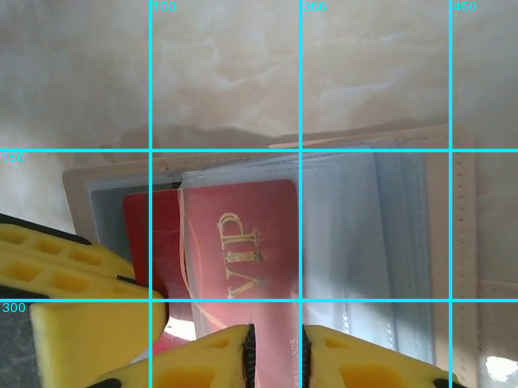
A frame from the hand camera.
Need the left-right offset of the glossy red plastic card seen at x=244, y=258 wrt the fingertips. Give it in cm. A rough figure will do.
left 1 centimetre
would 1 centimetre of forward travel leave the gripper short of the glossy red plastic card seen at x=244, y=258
yep
